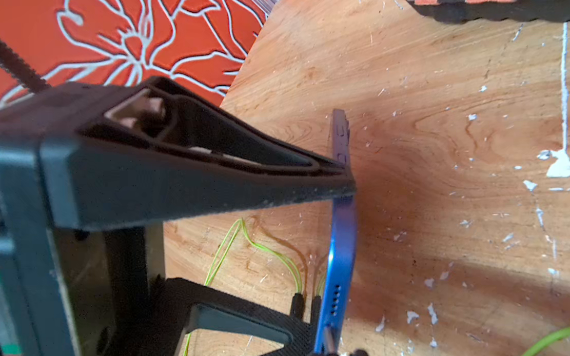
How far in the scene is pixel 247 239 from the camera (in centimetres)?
32.3

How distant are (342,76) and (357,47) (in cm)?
3.4

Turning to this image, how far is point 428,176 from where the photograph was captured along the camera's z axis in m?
0.187

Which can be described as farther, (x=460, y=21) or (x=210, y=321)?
(x=460, y=21)

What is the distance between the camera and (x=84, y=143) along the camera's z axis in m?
0.091

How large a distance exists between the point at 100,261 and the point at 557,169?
177 mm

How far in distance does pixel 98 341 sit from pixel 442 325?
13.0 centimetres

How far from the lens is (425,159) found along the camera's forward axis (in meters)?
0.194

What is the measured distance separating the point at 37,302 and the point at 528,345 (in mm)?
155

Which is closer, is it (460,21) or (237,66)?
(460,21)

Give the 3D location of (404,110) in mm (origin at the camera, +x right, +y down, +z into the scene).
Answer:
(85, -45, 231)

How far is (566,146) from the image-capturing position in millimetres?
132

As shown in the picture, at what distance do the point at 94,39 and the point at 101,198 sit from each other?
1.944 feet

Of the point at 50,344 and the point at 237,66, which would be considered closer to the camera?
the point at 50,344

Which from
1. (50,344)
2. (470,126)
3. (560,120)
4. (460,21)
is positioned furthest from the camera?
(460,21)

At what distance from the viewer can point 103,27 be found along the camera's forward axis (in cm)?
59.8

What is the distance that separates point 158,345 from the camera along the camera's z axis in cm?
15.4

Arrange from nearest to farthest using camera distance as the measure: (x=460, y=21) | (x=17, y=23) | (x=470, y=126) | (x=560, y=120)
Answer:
(x=560, y=120) → (x=470, y=126) → (x=460, y=21) → (x=17, y=23)

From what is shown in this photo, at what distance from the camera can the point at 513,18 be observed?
184 millimetres

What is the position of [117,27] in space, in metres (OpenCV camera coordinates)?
(-0.263, -0.228, 0.608)

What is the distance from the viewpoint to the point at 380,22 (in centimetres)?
31.8

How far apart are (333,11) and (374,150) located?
0.263 m

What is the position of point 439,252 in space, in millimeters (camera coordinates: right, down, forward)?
(77, 34, 159)
